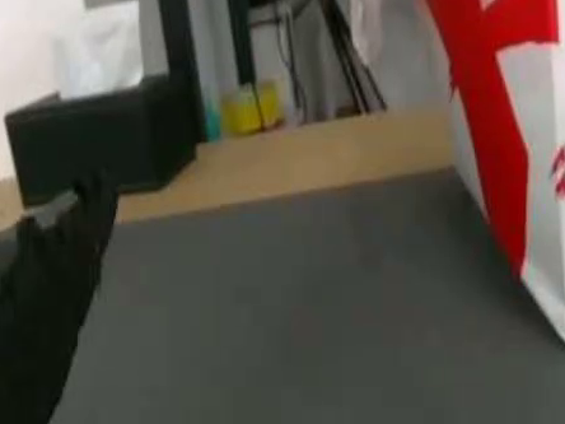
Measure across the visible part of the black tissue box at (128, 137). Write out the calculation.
Real size: about 23.2 cm
Edges: (13, 159), (194, 125)
Apparent size = sqrt((194 - 13)^2 + (159 - 125)^2) = 184 px
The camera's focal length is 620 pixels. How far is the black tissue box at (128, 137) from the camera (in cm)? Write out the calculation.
Distance from the camera = focal length * real size / apparent size = 620 * 23.2 / 184 = 78.2 cm
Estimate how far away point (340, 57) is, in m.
3.192
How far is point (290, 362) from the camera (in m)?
0.409
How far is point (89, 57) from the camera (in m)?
0.823
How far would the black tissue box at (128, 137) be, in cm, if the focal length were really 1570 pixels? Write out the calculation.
Distance from the camera = focal length * real size / apparent size = 1570 * 23.2 / 184 = 198.0 cm
